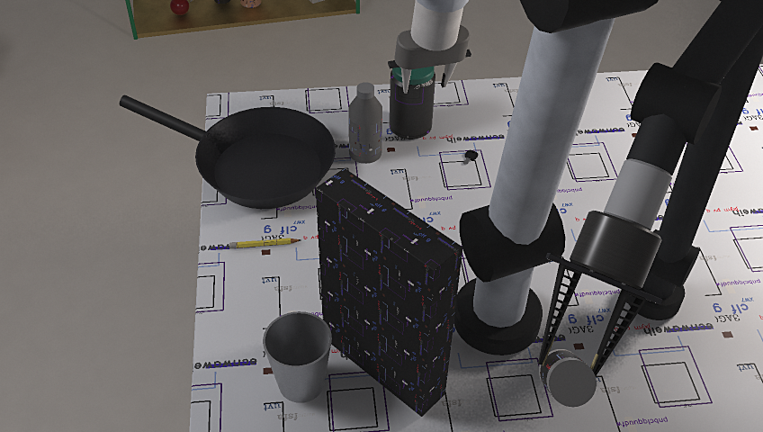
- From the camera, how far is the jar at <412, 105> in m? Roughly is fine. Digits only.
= 1.6
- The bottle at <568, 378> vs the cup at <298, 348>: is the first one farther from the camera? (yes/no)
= no
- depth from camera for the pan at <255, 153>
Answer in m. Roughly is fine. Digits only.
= 1.6
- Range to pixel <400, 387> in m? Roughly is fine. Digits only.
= 1.2
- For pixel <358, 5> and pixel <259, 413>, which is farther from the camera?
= pixel <358, 5>
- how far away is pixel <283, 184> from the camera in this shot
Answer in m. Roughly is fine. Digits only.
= 1.5
